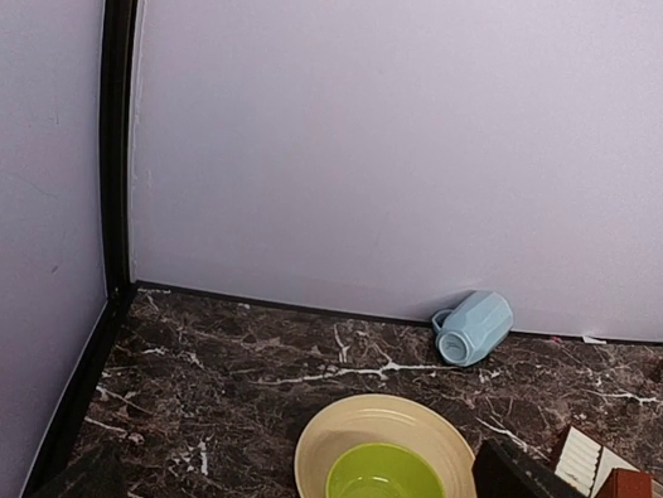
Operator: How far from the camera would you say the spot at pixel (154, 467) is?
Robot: 353 mm
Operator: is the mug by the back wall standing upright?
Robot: No, the mug is lying on its side.
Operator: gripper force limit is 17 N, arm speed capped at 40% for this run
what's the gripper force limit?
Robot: 17 N
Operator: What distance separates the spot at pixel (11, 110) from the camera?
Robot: 258 mm
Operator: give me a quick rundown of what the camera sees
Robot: A dark marbled surface with pale walls behind and to the left, holding a green bowl on a cream plate, a light blue mug tipped over, and a partly visible white slatted item next to a reddish-brown block at the lower right.
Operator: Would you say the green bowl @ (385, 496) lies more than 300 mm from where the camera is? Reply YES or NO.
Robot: YES
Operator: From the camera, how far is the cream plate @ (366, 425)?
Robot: 451 mm
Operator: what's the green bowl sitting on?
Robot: The green bowl is on a cream plate.
